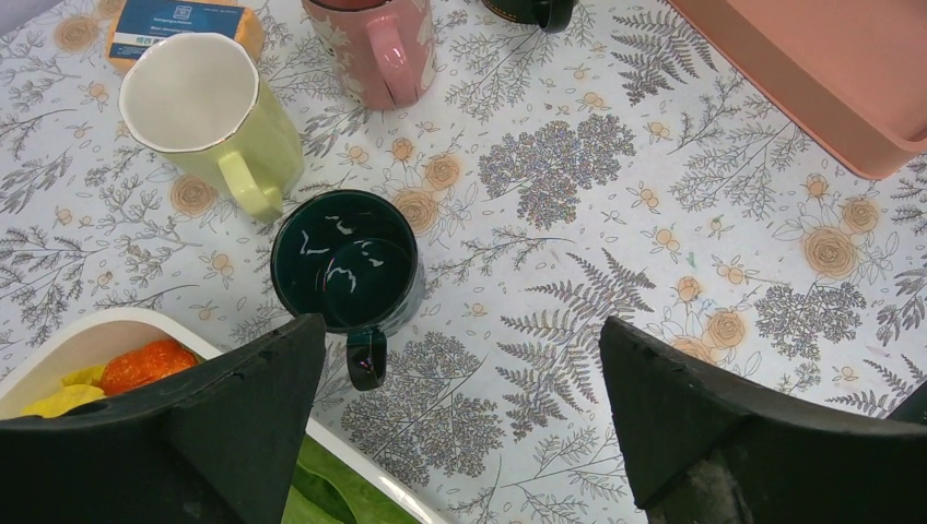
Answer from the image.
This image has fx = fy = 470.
I need to line up with the light green mug located at (201, 109). How far sideways? (Unit: inches)
From here, 7.0 inches left.
Report fingertip-to-pink mug located at (377, 38) range. (Unit: inches)
It measures 8.4 inches.
Still short of the light green mug located at (201, 109) after the jaws advance 4 inches straight ahead? Write 1 for yes and 0 for no.
1
